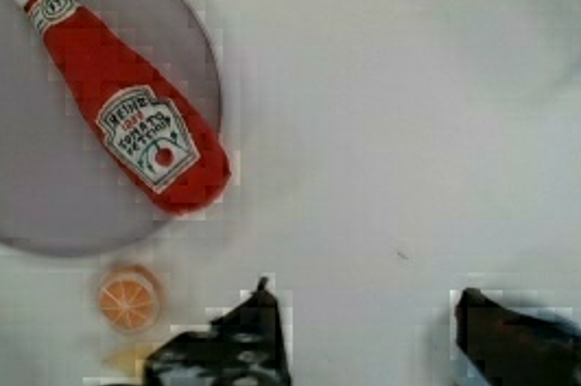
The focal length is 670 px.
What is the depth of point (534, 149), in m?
0.55
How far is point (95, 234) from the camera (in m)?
0.53
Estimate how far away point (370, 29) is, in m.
0.54
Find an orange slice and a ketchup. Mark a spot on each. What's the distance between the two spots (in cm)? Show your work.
Orange slice: pixel (129, 295), depth ≈ 52.5 cm
Ketchup: pixel (158, 140), depth ≈ 47.1 cm
Difference across the image ≈ 12.0 cm
Depth difference = 52.5 - 47.1 = 5.4 cm
Distance = √(difference across the image² + depth difference²) = √(12.0² + 5.4²) = 13.2 cm
